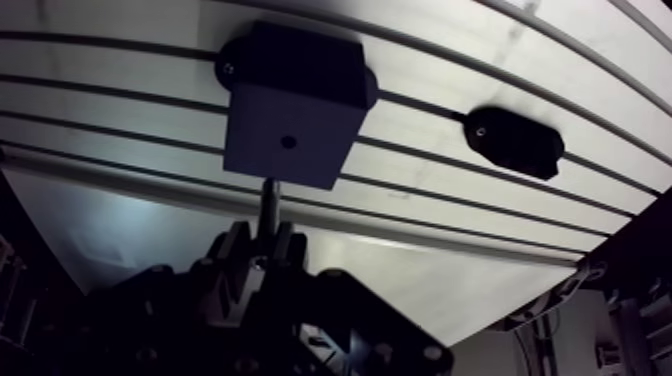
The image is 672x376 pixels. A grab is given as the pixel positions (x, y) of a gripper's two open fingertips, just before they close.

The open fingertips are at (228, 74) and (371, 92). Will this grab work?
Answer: Yes

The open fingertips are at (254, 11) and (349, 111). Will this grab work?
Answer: No

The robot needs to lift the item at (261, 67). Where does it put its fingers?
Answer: [[229, 71], [370, 98]]

